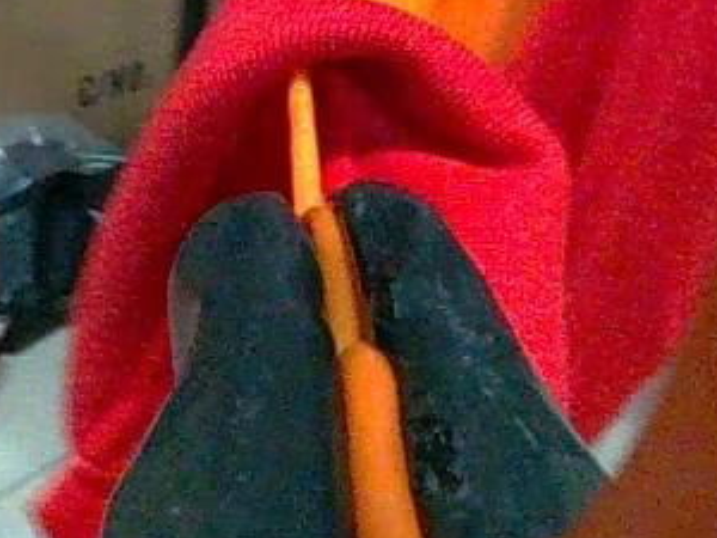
**What distance is the point at column 1, row 175 from the camera at (millimetres)? Number only.**
1058

**What's the depth to the point at column 342, row 343 (millimetres)? Number only.**
75

**Could you estimate how far the point at column 17, row 374 is from the camera (millimetres)? Number only.**
1035

**How far away from the viewer does the point at column 233, row 111 sit (millimetres)? Number only.**
114

**Compute the depth of the point at column 448, row 242 in camera coordinates. [millimetres] Number only.**
82

**In this picture, how far from the camera is the point at column 476, row 534 (millimetres)? Number only.**
65

